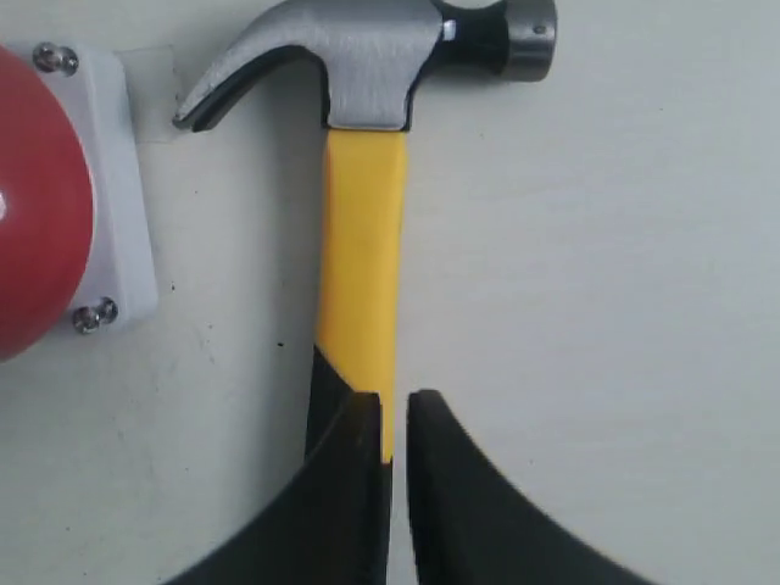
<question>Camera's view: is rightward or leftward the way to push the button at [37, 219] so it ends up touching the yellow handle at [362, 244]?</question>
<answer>Rightward.</answer>
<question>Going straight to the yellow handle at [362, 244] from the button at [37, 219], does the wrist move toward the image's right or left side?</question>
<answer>Right.</answer>
